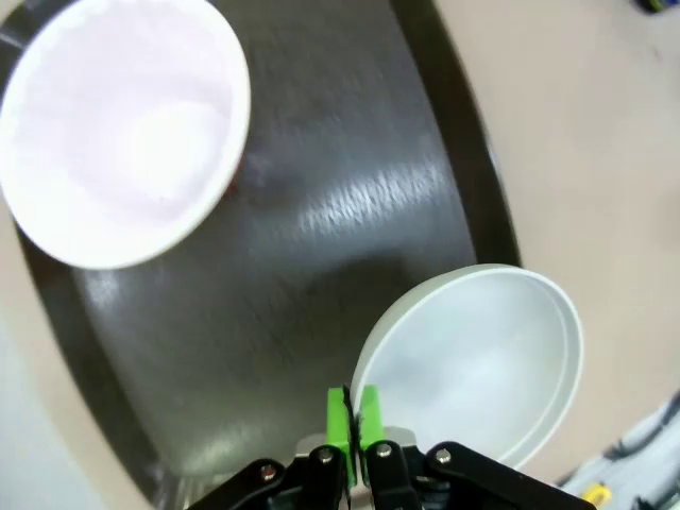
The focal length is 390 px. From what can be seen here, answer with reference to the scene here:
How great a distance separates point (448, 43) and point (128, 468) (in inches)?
12.92

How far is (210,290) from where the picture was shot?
21.5 centimetres

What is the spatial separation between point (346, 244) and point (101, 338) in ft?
0.548

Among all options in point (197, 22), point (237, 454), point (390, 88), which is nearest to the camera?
point (197, 22)

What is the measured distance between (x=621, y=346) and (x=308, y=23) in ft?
1.126

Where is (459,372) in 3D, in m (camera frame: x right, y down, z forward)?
(0.052, 0.048, 0.157)

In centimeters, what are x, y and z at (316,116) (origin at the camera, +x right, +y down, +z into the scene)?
(-1.3, -8.2, 20.8)

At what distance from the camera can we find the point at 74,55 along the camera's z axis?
0.106m

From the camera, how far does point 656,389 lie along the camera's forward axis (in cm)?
28.1

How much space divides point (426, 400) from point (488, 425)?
0.035m

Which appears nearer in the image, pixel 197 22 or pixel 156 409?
pixel 197 22

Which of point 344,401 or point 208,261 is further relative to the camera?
point 208,261

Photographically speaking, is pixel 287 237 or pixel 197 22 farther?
pixel 287 237

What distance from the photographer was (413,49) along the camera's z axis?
0.207 m

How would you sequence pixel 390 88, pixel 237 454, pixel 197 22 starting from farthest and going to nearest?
pixel 237 454, pixel 390 88, pixel 197 22

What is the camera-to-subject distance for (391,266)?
22.6cm

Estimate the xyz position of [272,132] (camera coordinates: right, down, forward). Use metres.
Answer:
(-0.038, -0.072, 0.206)

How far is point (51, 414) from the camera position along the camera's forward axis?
0.698 feet

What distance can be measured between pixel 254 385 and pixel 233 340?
3.2 centimetres

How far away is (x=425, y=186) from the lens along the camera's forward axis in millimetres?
221

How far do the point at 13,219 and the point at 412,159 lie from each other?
0.869ft

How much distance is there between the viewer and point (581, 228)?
0.788 ft

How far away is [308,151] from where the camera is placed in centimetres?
21.0
